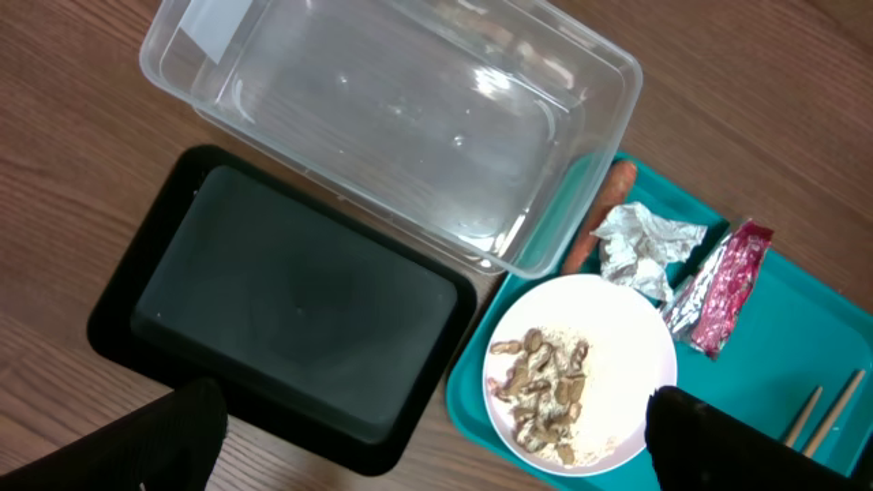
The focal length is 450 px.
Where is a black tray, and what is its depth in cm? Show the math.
Location: (268, 299)
Edges: (134, 237), (431, 393)
Apparent span = sqrt((431 - 134)^2 + (393 - 237)^2) = 335 px
Real span ≈ 28.7 cm
Distance = focal length * real span / apparent span = 450 * 28.7 / 335 = 38.6 cm
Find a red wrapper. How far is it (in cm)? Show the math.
Location: (701, 313)
Edges: (685, 340), (756, 224)
Apparent span = sqrt((756 - 685)^2 + (340 - 224)^2) = 136 px
Real span ≈ 12.3 cm
Distance = focal length * real span / apparent span = 450 * 12.3 / 136 = 40.7 cm
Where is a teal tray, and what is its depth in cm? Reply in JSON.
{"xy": [801, 340], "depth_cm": 45.5}
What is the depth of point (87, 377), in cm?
37.0
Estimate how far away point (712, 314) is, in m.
0.404
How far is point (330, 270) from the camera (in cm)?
39.5
